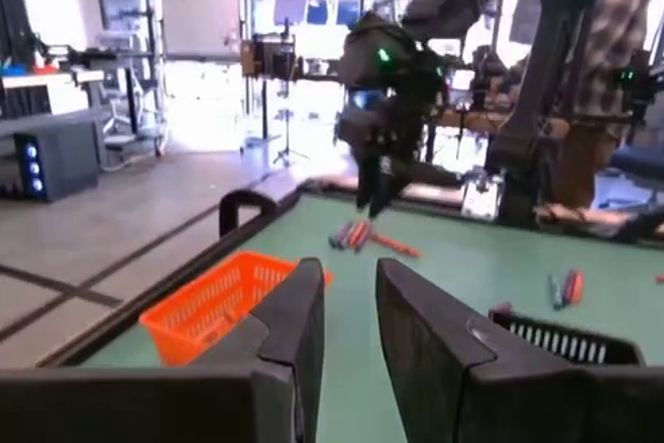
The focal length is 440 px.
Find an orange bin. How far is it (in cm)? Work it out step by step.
Location: (199, 314)
Edges: (155, 344), (283, 261)
Span in the image = sqrt((283 - 155)**2 + (344 - 261)**2) = 153 px
Physical span ~ 15.6 cm
Depth = focal length * physical span / span in the image = 440 * 15.6 / 153 = 44.9 cm
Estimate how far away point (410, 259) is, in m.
0.62
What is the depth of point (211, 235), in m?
2.38
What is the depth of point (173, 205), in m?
2.75
